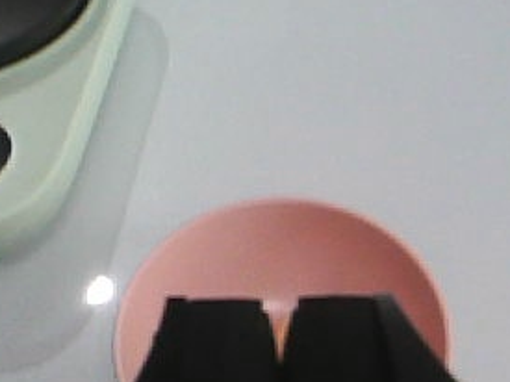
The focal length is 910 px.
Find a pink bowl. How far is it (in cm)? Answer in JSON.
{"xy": [279, 253], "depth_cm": 42.1}
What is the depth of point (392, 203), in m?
0.487
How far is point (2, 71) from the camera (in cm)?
46.9
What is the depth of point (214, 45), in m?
0.573
